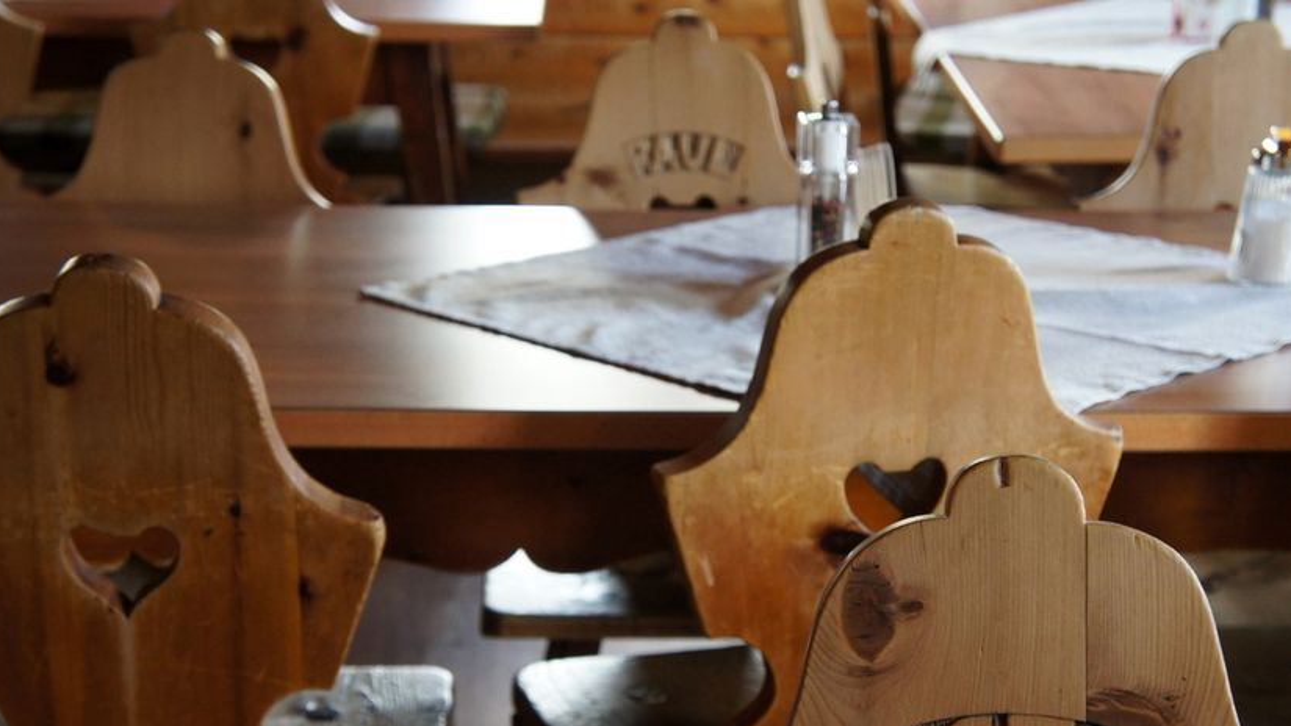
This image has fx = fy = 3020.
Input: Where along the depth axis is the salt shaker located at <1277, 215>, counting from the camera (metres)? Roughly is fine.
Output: 2.55 metres.
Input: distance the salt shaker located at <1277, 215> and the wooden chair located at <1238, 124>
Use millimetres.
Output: 549 millimetres.
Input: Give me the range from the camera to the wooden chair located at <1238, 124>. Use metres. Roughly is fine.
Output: 3.08 metres.
